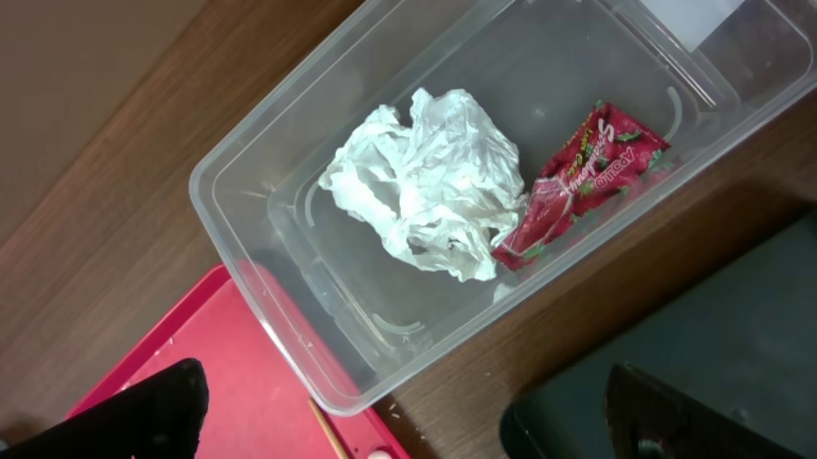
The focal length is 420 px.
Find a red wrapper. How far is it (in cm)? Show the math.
Location: (614, 148)
Edges: (511, 268), (636, 121)
Apparent size = sqrt((636 - 511)^2 + (268 - 121)^2) = 193 px
True size ≈ 13.4 cm
Distance from the camera = focal length * true size / apparent size = 420 * 13.4 / 193 = 29.2 cm
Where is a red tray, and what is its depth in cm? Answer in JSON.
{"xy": [262, 425], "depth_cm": 35.8}
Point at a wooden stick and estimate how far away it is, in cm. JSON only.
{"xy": [329, 432], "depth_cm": 33.9}
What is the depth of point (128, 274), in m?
0.409
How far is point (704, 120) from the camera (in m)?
0.279
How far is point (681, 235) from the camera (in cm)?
28.7
